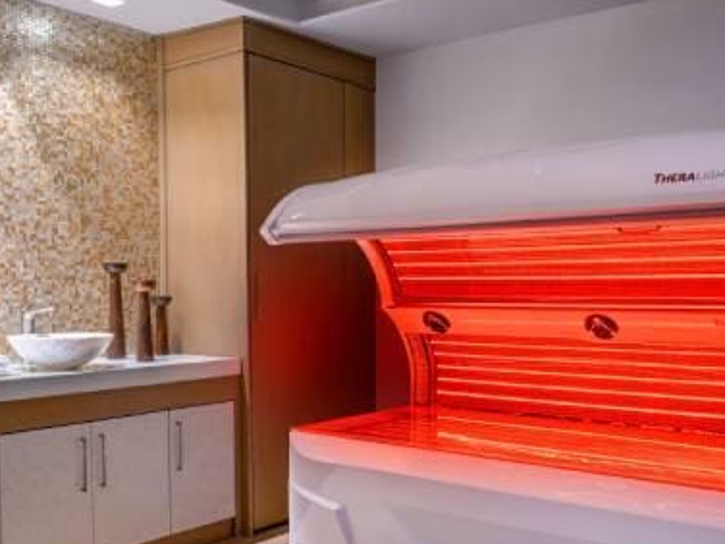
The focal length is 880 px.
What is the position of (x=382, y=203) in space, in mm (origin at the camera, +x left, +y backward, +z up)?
(-67, -2888, 222)

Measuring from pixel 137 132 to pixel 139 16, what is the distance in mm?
549

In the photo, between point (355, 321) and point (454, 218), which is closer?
point (454, 218)

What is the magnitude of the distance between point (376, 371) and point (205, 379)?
1.06 metres

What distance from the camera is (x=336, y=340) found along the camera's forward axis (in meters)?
4.32

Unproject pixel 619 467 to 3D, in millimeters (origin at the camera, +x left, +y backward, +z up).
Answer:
(-773, -2602, -587)

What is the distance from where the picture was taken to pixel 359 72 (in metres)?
4.43

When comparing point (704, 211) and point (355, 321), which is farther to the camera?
point (355, 321)

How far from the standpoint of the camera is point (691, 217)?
224 cm

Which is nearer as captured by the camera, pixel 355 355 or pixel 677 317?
pixel 677 317

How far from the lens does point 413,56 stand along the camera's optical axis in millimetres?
4365

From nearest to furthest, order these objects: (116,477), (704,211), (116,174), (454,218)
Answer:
(704,211) < (454,218) < (116,477) < (116,174)

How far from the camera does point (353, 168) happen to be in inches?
174

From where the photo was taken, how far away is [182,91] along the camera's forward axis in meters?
4.15

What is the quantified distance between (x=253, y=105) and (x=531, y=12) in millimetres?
1250

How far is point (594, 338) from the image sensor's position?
3135mm

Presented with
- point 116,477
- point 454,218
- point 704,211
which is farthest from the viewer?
point 116,477

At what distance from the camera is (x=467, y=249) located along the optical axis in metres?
3.33

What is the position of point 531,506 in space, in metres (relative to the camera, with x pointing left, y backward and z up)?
(-0.52, -2.66, -0.72)

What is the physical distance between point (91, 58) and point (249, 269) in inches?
45.7

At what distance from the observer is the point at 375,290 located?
4.54 metres

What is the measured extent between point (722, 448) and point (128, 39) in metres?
3.07

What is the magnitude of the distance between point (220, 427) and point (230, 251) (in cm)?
77
